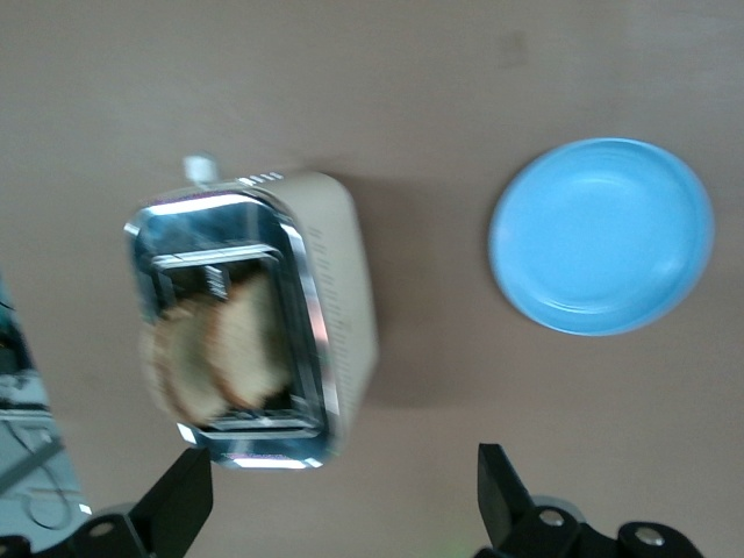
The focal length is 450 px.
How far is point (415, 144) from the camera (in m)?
0.465
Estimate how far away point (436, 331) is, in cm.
52.5
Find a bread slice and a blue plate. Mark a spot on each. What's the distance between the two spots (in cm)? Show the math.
Bread slice: pixel (244, 336), depth ~ 34.1 cm
Blue plate: pixel (600, 237), depth ~ 45.3 cm
Offset in the image plane ~ 33.8 cm
Depth offset = 45.3 - 34.1 = 11.2 cm
Straight-line distance = sqrt(offset in the image plane**2 + depth offset**2) = sqrt(33.8**2 + 11.2**2) = 35.6 cm
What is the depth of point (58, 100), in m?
0.517
